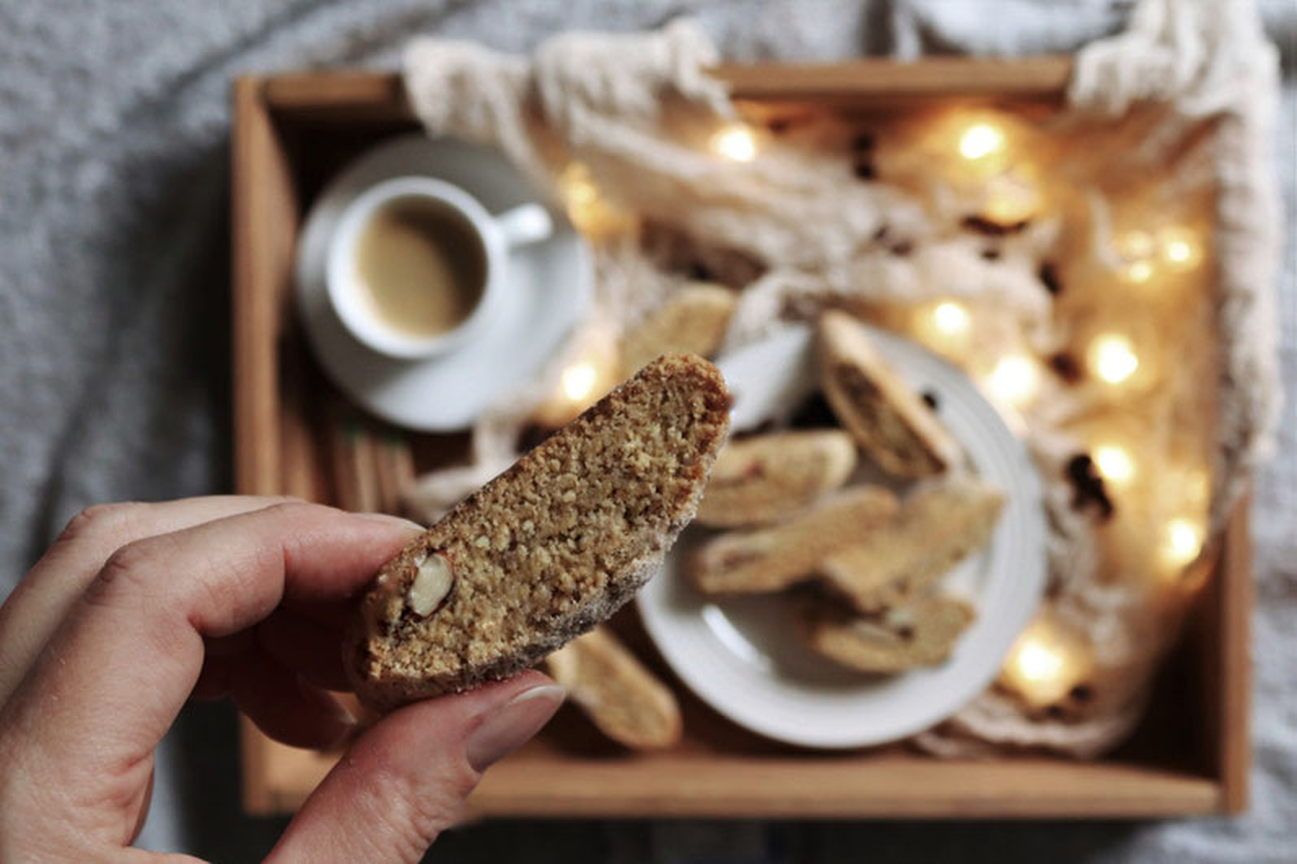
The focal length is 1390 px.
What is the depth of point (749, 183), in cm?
54.5
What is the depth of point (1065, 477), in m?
0.547
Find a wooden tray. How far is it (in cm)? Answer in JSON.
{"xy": [713, 750], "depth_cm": 55.4}
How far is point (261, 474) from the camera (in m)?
0.525
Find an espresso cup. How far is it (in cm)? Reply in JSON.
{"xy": [423, 264], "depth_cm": 54.2}
